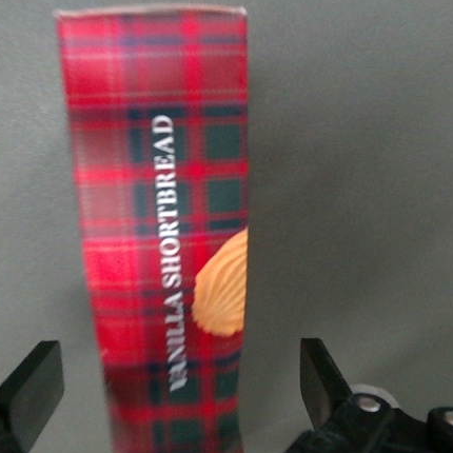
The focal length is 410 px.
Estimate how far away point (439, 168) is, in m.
0.202
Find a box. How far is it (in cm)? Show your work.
Position in the image: (158, 227)
Edges: (80, 233), (243, 231)
Size in the image = √((243 − 80)² + (233 − 231)²) = 163 px
Actual size ≈ 3.7 cm
Depth = focal length × actual size ÷ size in the image = 410 × 3.7 ÷ 163 = 9.3 cm
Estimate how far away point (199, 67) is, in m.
0.086
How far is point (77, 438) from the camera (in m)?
0.219
